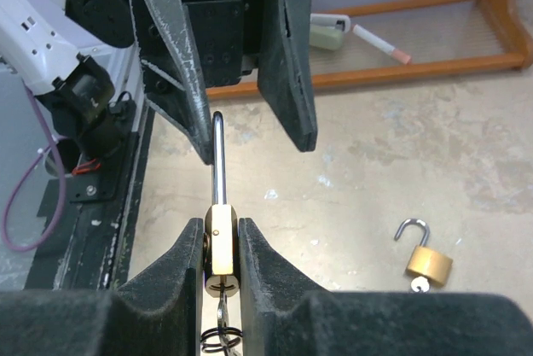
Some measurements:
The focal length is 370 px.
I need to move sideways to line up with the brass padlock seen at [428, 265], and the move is 20.7 cm to the right.
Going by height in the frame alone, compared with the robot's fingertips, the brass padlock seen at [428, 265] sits lower.
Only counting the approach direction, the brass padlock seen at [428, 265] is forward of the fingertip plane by 8.9 cm.
